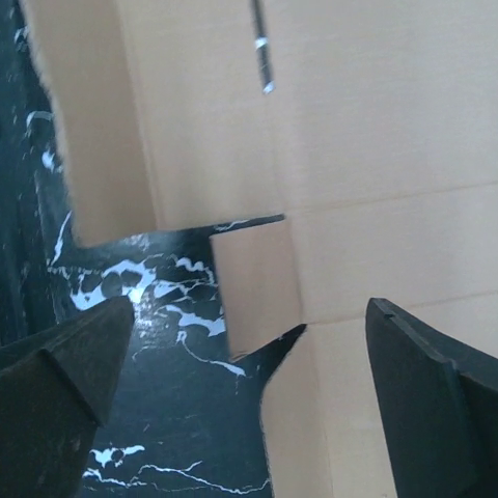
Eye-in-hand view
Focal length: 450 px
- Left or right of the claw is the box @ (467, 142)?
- right
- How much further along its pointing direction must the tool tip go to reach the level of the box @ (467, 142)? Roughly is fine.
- 0.11 metres
